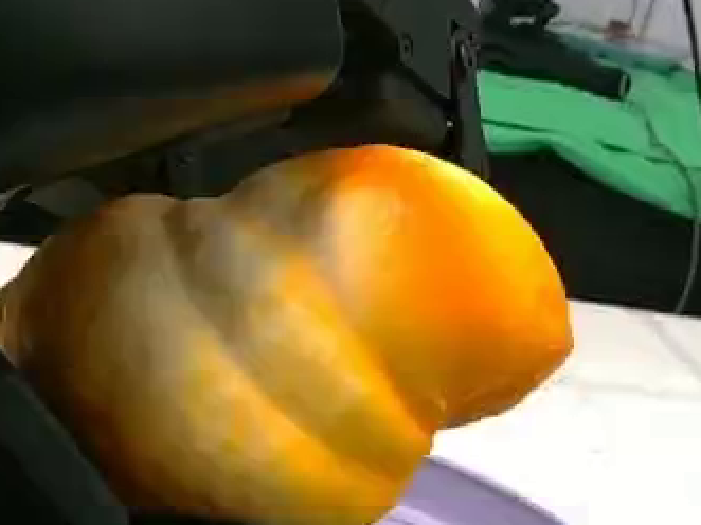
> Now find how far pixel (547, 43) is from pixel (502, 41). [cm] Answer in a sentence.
The direct distance between pixel (502, 41) and pixel (547, 43) works out to 9.8 cm.
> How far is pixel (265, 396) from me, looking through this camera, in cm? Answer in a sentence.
Seen from the camera, pixel (265, 396) lies at a depth of 9.2 cm.
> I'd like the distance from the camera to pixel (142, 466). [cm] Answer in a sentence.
The camera is separated from pixel (142, 466) by 9.1 cm.
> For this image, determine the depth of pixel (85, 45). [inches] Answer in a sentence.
From the viewpoint of this photo, pixel (85, 45) is 2.6 in away.
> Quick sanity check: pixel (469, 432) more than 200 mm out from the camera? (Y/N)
Y
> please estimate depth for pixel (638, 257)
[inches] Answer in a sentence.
The z-distance from the camera to pixel (638, 257) is 21.2 in.
